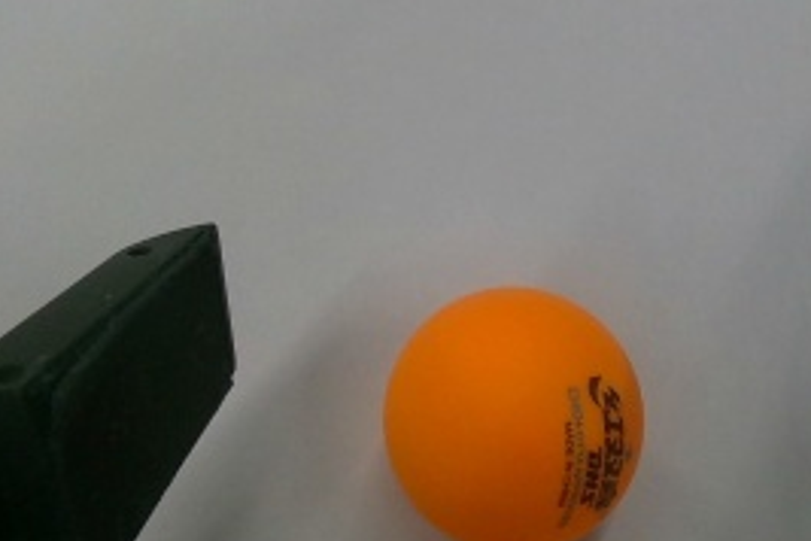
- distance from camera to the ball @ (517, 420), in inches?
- 3.4 in
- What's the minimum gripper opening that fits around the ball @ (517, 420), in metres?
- 0.037 m
